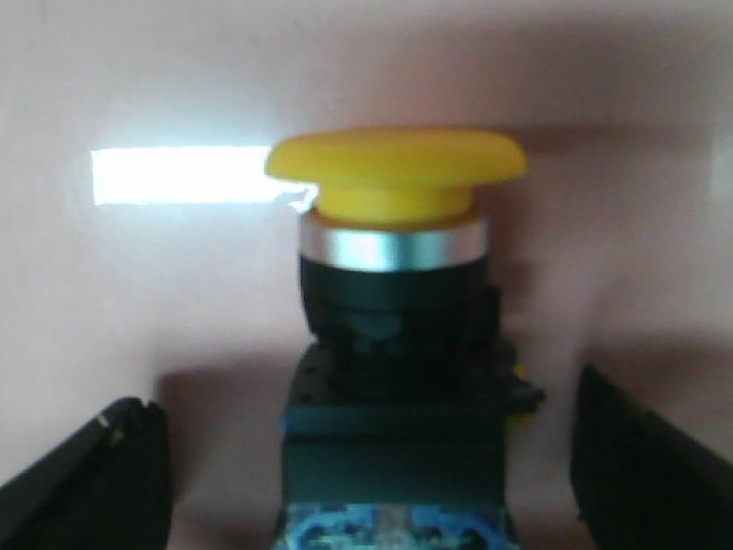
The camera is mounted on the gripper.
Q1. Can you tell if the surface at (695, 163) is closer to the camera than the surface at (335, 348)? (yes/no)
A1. no

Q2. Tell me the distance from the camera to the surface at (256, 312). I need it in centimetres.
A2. 13.4 cm

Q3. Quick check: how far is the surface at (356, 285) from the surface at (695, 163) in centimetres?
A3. 7.2 cm

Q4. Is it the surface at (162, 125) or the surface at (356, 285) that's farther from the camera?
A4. the surface at (162, 125)

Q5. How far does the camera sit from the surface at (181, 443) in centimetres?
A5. 13.8 cm

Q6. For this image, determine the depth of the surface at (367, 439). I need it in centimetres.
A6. 10.0 cm

